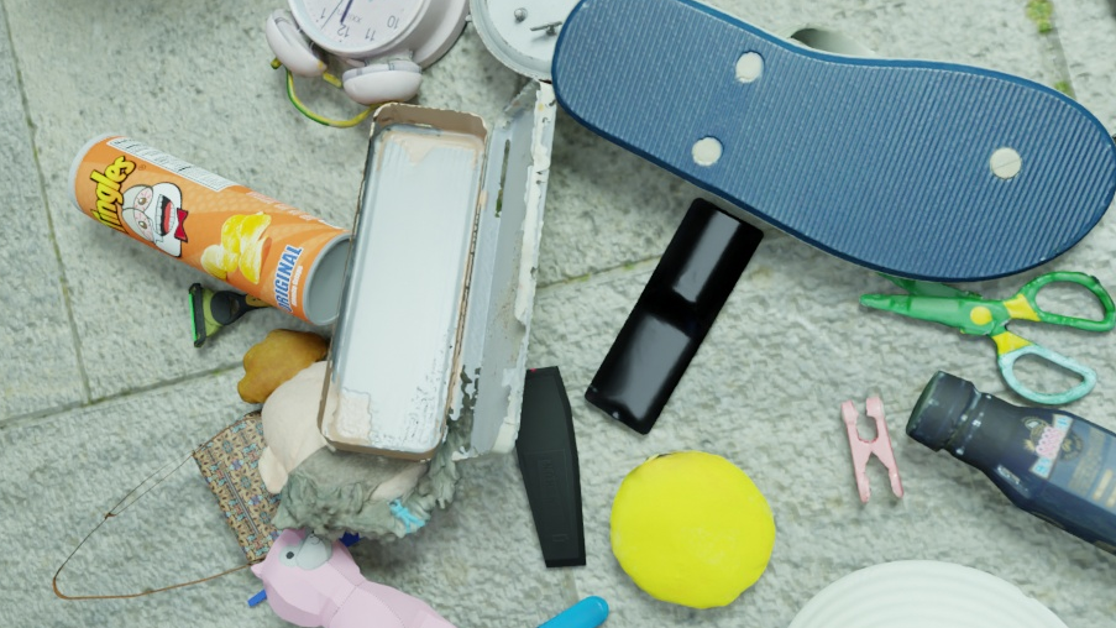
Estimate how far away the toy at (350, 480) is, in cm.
71.6
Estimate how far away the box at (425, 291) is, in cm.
64.7
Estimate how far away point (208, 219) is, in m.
0.72
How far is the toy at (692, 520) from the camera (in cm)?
65.7
